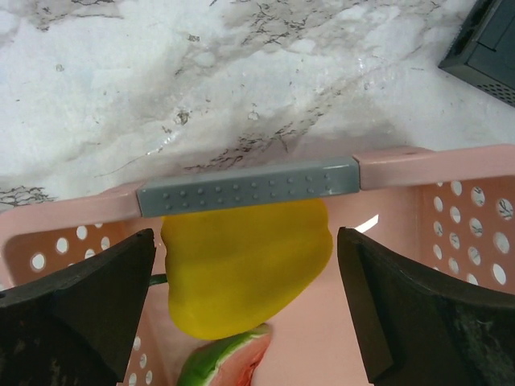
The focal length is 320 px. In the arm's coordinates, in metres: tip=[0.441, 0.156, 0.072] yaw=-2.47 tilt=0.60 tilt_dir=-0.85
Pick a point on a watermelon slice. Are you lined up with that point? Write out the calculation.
Watermelon slice: at (226, 362)
Where the gripper would land, going straight down: (247, 236)
Error right in the image ≈ -0.019 m
Error up in the image ≈ -0.103 m
Image right, in the arm's axes = (cos(yaw), sin(yaw)) = (cos(-2.47), sin(-2.47)) = (-0.783, -0.622)
Image up, in the arm's axes = (-sin(yaw), cos(yaw)) = (0.622, -0.783)
Move = error right × image right + error up × image up = -0.019 × (-0.783, -0.622) + (-0.103) × (0.622, -0.783) = (-0.049, 0.092) m
Goal = tip + move = (0.441, 0.156) + (-0.049, 0.092) = (0.392, 0.248) m
Length of the move = √((-0.049)² + 0.092²) = 0.104 m
Lined up (within 0.02 m)? 0.104 ≥ 0.02, so no
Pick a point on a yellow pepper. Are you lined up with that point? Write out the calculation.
Yellow pepper: at (240, 263)
Where the gripper would land, going straight down: (247, 236)
Error right in the image ≈ -0.002 m
Error up in the image ≈ -0.007 m
Image right, in the arm's axes = (cos(yaw), sin(yaw)) = (cos(-2.47), sin(-2.47)) = (-0.783, -0.622)
Image up, in the arm's axes = (-sin(yaw), cos(yaw)) = (0.622, -0.783)
Move = error right × image right + error up × image up = -0.002 × (-0.783, -0.622) + (-0.007) × (0.622, -0.783) = (-0.003, 0.007) m
Goal = tip + move = (0.441, 0.156) + (-0.003, 0.007) = (0.438, 0.163) m
Length of the move = √((-0.003)² + 0.007²) = 0.008 m
Lined up (within 0.02 m)? 0.008 < 0.02, so yes
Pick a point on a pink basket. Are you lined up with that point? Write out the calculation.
Pink basket: at (438, 208)
Where the gripper would land, going straight down: (247, 236)
Error right in the image ≈ 0.104 m
Error up in the image ≈ 0.004 m
Image right, in the arm's axes = (cos(yaw), sin(yaw)) = (cos(-2.47), sin(-2.47)) = (-0.783, -0.622)
Image up, in the arm's axes = (-sin(yaw), cos(yaw)) = (0.622, -0.783)
Move = error right × image right + error up × image up = 0.104 × (-0.783, -0.622) + 0.004 × (0.622, -0.783) = (-0.079, -0.068) m
Goal = tip + move = (0.441, 0.156) + (-0.079, -0.068) = (0.362, 0.088) m
Length of the move = √((-0.079)² + (-0.068)²) = 0.104 m
Lined up (within 0.02 m)? 0.104 ≥ 0.02, so no
